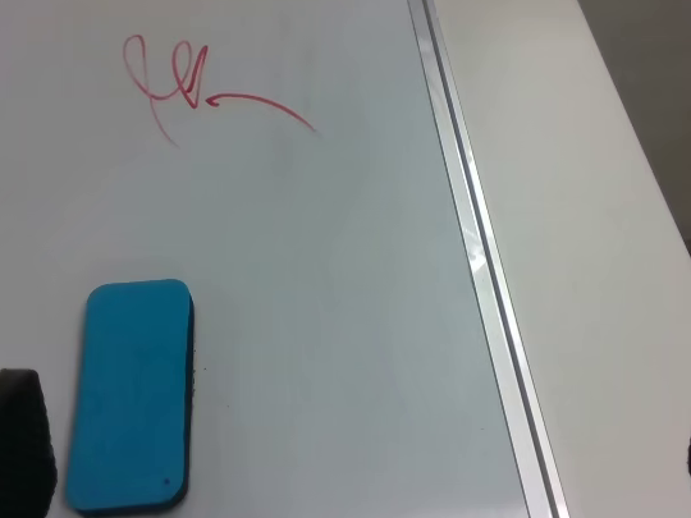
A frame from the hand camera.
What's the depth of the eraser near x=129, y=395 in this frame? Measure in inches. Estimated at 15in.
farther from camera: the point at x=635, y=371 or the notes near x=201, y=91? The notes near x=201, y=91.
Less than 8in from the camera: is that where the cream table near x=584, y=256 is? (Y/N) N
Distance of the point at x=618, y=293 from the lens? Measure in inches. About 17in.
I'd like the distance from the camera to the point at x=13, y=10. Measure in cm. Roughly 58cm.
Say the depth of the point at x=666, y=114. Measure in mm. Close to 1014mm.
